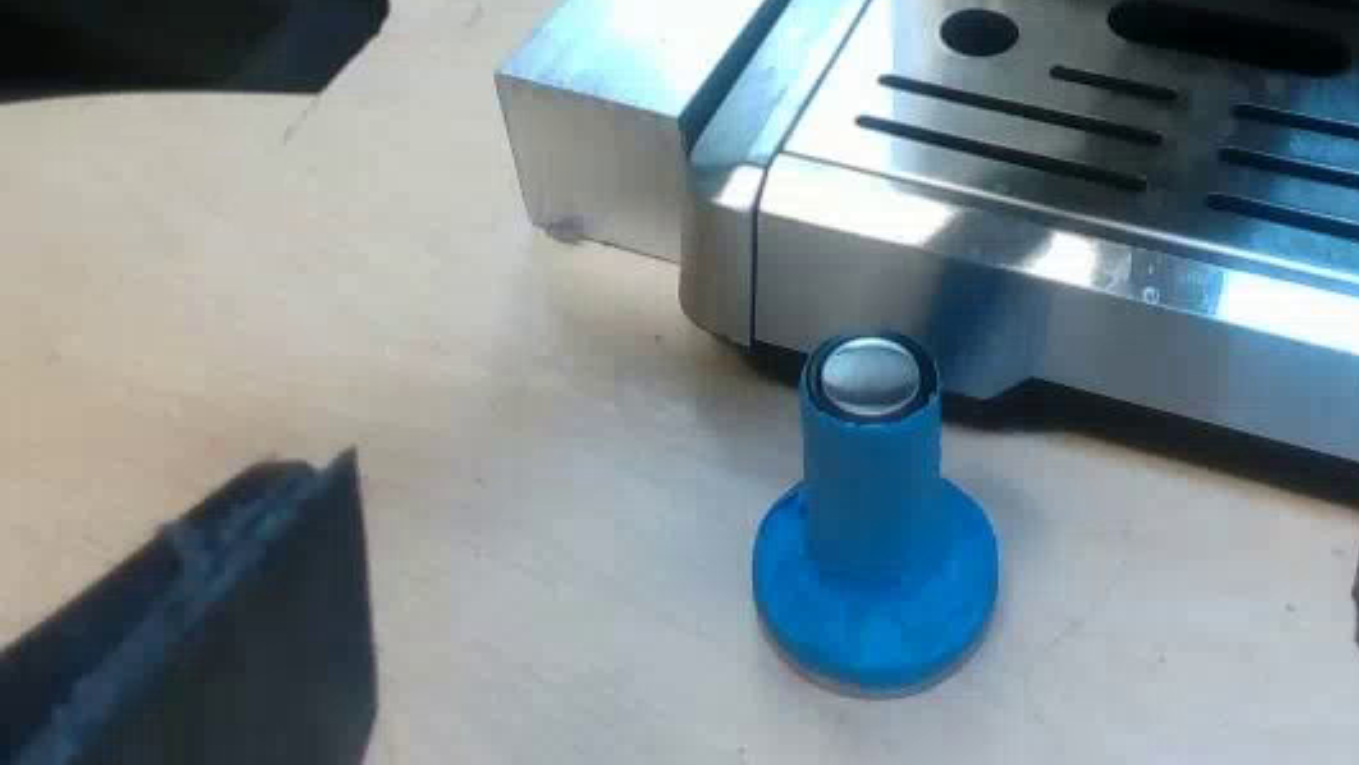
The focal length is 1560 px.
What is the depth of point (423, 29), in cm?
48.2
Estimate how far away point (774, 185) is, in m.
0.34
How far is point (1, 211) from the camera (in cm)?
42.8
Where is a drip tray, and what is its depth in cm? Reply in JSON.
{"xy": [1204, 131], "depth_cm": 34.6}
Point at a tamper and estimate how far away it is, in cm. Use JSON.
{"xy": [874, 530], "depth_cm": 29.4}
